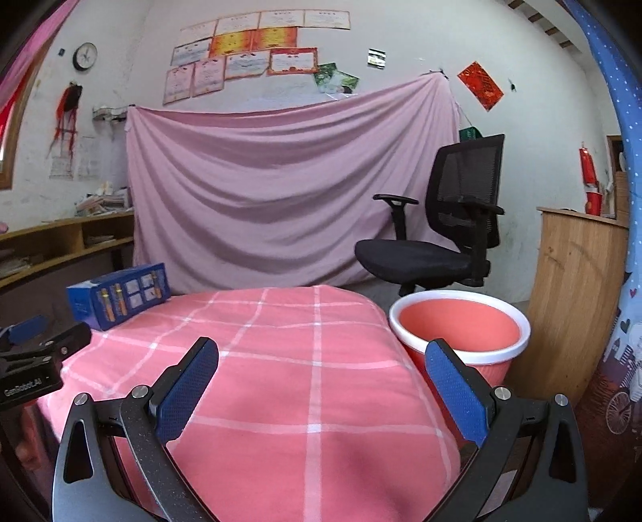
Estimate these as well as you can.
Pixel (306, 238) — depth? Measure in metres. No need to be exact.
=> 1.20 metres
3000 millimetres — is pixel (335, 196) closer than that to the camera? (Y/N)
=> Y
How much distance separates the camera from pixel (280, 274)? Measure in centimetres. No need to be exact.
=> 122 centimetres
